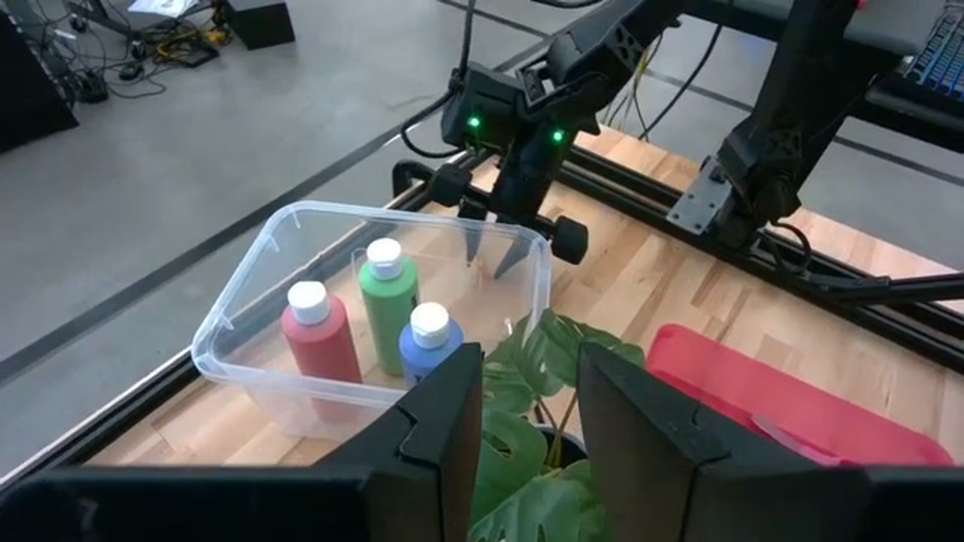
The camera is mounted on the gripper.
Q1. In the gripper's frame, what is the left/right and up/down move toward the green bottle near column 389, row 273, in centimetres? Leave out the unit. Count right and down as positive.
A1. [-9, 8]

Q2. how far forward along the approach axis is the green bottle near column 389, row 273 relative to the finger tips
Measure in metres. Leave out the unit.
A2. 0.28

